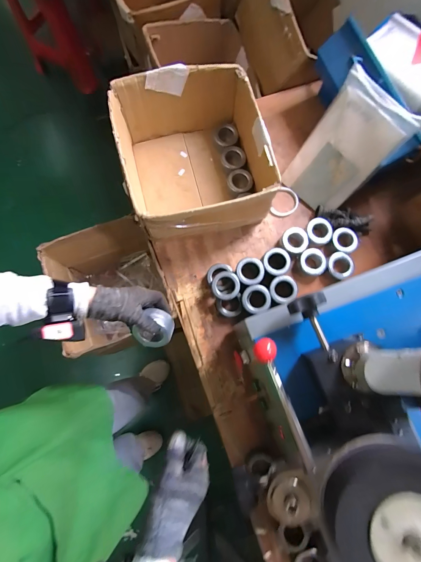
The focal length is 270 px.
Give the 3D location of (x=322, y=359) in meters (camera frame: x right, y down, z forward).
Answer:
(0.178, 0.127, 0.416)

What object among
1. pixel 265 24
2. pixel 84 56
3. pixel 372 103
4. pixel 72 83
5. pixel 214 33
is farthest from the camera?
pixel 72 83

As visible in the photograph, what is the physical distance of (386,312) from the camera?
47.8 cm

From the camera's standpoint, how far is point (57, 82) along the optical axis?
153.9cm

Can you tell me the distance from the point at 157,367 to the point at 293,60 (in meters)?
1.216

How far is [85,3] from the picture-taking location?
3.718 ft

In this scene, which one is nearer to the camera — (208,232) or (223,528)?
(208,232)

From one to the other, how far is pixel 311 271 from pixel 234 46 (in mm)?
837

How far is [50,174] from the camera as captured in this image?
5.884 ft

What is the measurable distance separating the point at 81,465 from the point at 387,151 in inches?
37.04

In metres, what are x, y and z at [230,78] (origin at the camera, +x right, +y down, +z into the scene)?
(0.047, -0.463, 0.631)

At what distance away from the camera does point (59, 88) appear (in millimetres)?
1565

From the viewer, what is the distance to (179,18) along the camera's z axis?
2.868 ft

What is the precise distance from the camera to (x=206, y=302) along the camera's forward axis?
2.266ft

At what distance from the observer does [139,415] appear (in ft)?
3.823

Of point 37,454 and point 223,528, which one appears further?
point 223,528

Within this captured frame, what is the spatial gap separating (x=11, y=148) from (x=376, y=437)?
86.32 inches

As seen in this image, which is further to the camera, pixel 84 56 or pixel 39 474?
pixel 84 56

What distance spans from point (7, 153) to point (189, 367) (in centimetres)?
169.4

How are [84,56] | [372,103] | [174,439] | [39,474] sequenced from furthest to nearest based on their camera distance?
[84,56]
[372,103]
[39,474]
[174,439]

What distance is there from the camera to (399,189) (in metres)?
0.770

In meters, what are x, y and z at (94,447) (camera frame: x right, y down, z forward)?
(-0.272, 0.396, 0.626)

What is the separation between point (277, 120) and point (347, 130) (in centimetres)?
24.3
